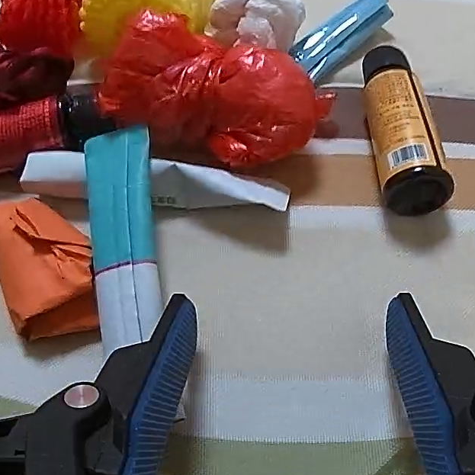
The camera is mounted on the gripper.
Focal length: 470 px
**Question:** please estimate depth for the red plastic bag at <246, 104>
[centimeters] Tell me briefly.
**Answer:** The z-distance from the camera to the red plastic bag at <246, 104> is 15.1 centimeters.

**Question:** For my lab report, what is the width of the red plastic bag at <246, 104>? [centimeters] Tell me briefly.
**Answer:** The physical width of the red plastic bag at <246, 104> comes out to 3.7 centimeters.

